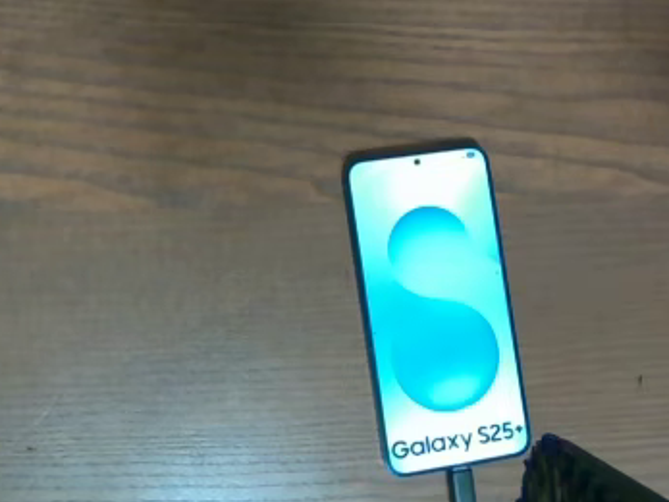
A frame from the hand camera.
Measured sideways from the fingers, the position of the phone near (417, 188) is 8.2 centimeters to the right.
In the pointing direction, the distance still to close between the jaws and the phone near (417, 188) is 22.4 centimeters.
